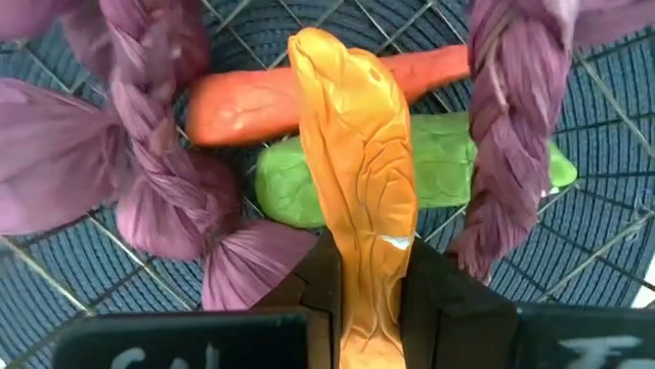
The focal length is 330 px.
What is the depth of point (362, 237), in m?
0.081
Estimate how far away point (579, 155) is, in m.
0.164
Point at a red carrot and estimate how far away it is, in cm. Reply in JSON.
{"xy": [256, 103], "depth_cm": 13.4}
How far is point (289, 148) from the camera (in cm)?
13.2
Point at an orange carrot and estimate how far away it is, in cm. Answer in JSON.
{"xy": [357, 185], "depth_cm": 7.8}
